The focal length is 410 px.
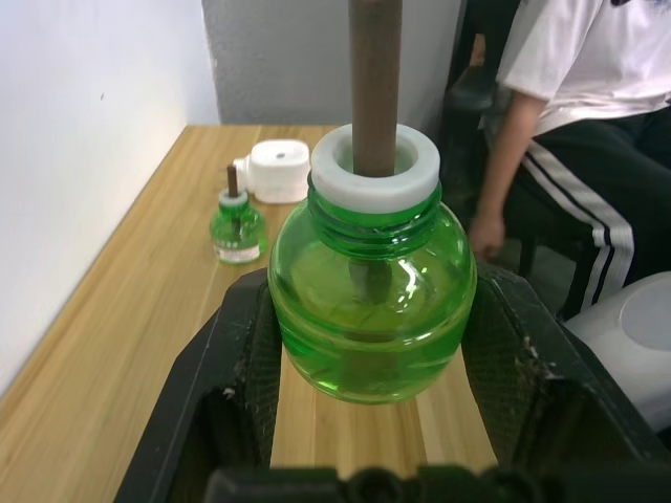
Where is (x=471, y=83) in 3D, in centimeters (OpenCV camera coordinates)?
(28.5, -35.2, 86.5)

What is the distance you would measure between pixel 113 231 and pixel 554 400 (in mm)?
393

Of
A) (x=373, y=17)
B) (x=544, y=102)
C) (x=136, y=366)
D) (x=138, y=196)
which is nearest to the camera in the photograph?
(x=373, y=17)

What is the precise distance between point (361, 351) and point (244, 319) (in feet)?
0.071

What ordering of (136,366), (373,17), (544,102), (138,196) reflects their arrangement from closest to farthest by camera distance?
(373,17), (136,366), (138,196), (544,102)

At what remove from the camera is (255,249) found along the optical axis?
11.92 inches

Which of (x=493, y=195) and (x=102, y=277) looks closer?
(x=102, y=277)

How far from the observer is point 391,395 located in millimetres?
84

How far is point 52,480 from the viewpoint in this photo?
0.692 feet

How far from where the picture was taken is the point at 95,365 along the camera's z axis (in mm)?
264

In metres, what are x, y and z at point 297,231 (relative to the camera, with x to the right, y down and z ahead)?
(-0.007, -0.004, 0.079)

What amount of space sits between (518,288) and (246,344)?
0.051 m

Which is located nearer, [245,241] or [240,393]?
[240,393]

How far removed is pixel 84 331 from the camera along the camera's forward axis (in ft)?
0.937

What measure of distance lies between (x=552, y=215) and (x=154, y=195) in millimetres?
722

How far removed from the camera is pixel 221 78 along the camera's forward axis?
647 millimetres

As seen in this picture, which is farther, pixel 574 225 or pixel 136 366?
pixel 574 225

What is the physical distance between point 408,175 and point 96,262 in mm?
348

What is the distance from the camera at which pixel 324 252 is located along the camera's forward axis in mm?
73

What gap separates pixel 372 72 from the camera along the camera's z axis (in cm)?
6.1

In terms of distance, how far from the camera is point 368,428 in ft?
0.779

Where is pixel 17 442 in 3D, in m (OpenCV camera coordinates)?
(-0.175, 0.106, 0.226)

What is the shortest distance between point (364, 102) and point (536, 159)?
87.0cm
